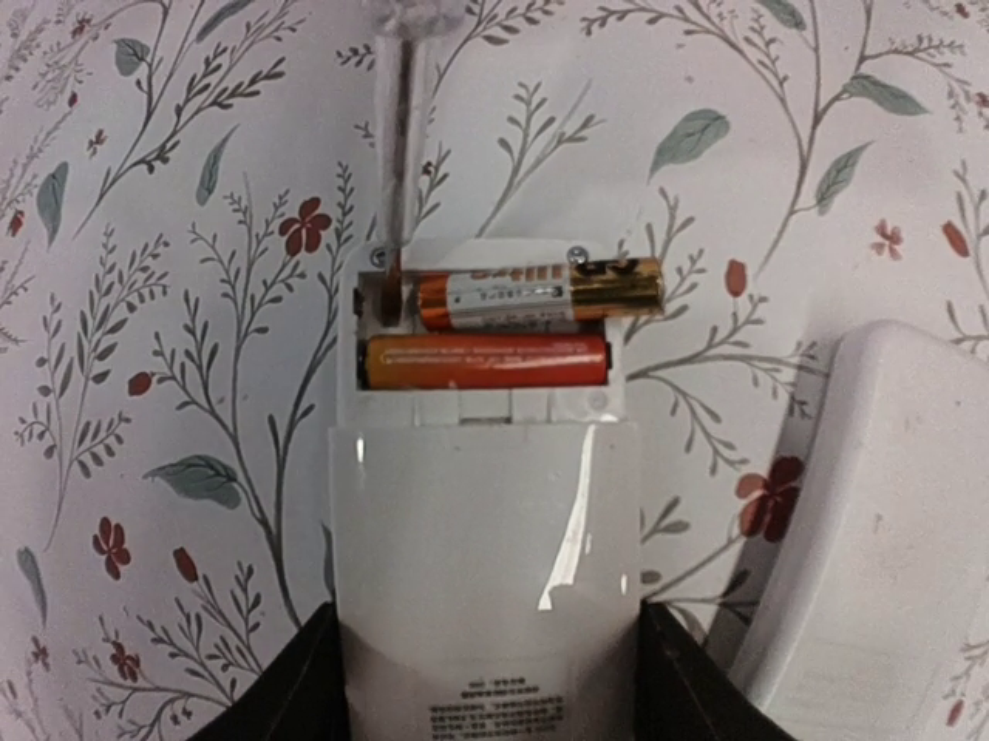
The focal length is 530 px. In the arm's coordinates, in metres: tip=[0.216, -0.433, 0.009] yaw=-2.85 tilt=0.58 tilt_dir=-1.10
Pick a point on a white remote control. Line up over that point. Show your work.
White remote control: at (487, 556)
Going straight down, the gripper lands at: (492, 629)
Gap right in the image ≈ 0.001 m
Gap up in the image ≈ 0.017 m
Image right, in the arm's axes = (cos(yaw), sin(yaw)) = (cos(-2.85), sin(-2.85)) = (-0.958, -0.287)
Image up, in the arm's axes = (-sin(yaw), cos(yaw)) = (0.287, -0.958)
Move = gap right · image right + gap up · image up = 0.001 · (-0.958, -0.287) + 0.017 · (0.287, -0.958) = (0.004, -0.017) m
New position = tip + move = (0.216, -0.433) + (0.004, -0.017) = (0.220, -0.450) m
Distance to move = √(0.004² + (-0.017)²) = 0.017 m
Lined up before moving (within 0.02 m)? 0.017 < 0.02, so yes
